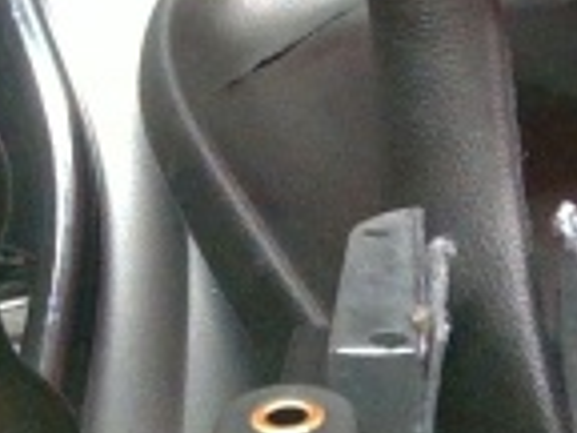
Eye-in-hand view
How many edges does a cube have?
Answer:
Twelve edges
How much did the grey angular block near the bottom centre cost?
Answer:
Can't tell from the photo
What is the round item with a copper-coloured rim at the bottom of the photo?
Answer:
A ring around a dark hole
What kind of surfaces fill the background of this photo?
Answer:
The background is mostly dark, textured surfaces with curved edges, along with a pale, shiny area on the left.
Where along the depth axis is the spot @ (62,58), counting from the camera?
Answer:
Around 222 millimetres.
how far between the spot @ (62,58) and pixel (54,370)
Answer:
It's about 89 millimetres.
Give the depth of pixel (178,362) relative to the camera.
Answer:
It's about 171 millimetres away.
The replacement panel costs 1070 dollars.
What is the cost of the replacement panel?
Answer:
The replacement panel costs 1070 dollars.
